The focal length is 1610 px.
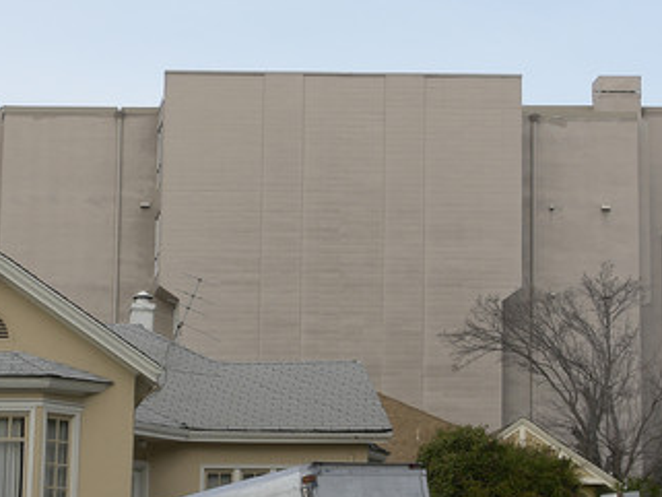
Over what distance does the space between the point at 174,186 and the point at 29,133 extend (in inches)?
338

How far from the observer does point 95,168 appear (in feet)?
210

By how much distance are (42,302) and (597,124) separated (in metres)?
43.8

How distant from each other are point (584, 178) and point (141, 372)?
4274 cm

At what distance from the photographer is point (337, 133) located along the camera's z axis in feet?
194

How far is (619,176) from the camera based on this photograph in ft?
210

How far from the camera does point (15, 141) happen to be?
63929mm

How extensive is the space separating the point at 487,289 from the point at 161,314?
12314 mm

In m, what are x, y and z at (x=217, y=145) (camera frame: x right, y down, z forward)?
(-4.14, -3.76, 59.26)

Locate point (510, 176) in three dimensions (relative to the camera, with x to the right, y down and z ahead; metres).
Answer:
(6.56, -2.63, 59.07)

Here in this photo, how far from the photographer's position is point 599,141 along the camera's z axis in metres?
64.0

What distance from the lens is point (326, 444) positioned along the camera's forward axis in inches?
1057

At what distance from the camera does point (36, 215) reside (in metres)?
63.4

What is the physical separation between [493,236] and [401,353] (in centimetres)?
543

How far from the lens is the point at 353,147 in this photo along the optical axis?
59.1 m

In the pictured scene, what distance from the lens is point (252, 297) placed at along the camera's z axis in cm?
5820

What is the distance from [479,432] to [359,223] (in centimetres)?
3051

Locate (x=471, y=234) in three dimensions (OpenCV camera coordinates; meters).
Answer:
(5.07, -0.52, 58.36)
